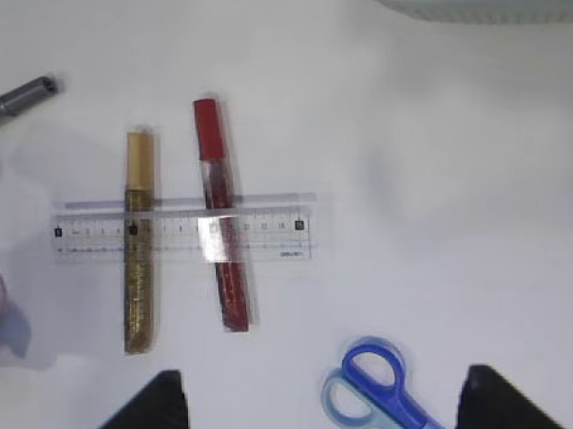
If the red glue near column 224, row 273 rolls and bumps the blue scissors, does the blue scissors get pushed left or right as the camera sees it?
(1) left
(2) right
Answer: 2
If this photo were mirrored top-to-bottom, would the gold glue near column 139, row 260 appear on the left or right of the blue scissors?
(1) right
(2) left
Answer: 2
If this photo were flipped vertically, would the gold glue near column 139, row 260 appear on the left or right side of the gripper?
(1) right
(2) left
Answer: 2
Sliding a ruler held flat across the picture from its top edge downward, which of the blue scissors or the red glue near column 224, row 273 does the ruler reach first?
(1) the blue scissors
(2) the red glue
Answer: 2
